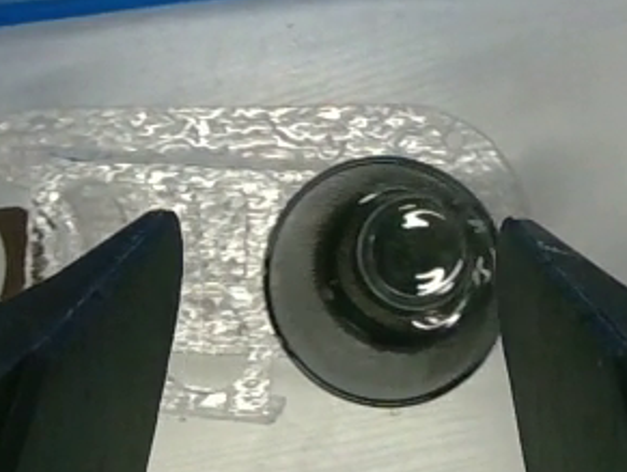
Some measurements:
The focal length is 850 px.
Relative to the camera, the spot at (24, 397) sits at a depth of 0.082 metres.
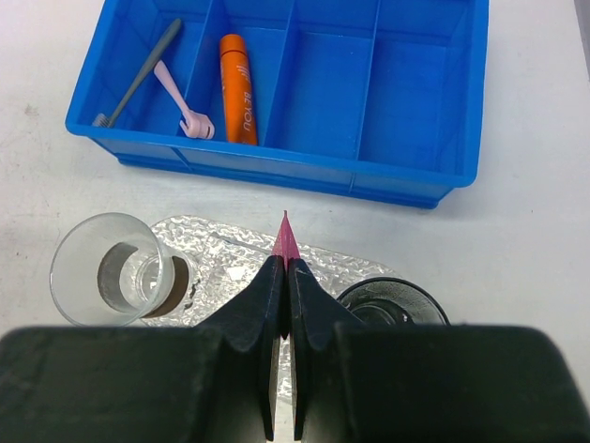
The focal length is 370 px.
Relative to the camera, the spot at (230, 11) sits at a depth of 0.399 metres.
